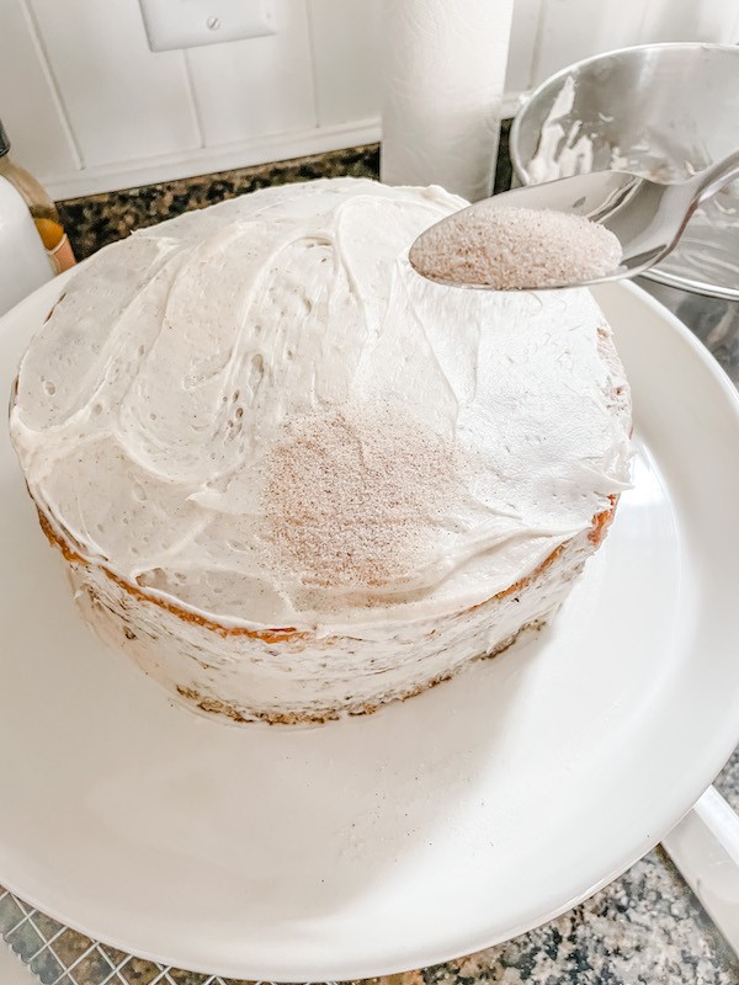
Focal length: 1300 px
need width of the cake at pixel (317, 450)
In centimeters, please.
20.0
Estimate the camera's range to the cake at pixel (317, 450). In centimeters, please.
40.7
